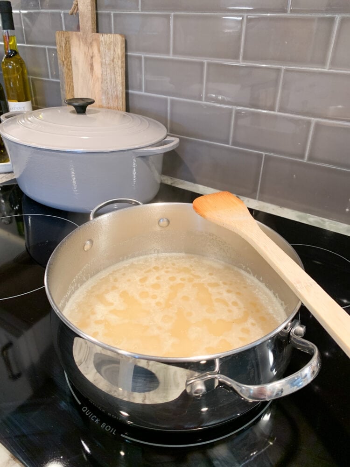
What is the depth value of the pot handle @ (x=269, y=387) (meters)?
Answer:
I'd estimate 0.506 m.
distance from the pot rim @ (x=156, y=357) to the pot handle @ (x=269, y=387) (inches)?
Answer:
Estimated: 4.3 in.
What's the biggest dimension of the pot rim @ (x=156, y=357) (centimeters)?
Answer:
close to 22.7 cm
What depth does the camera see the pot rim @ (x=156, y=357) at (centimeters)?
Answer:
It's about 50.2 cm away.
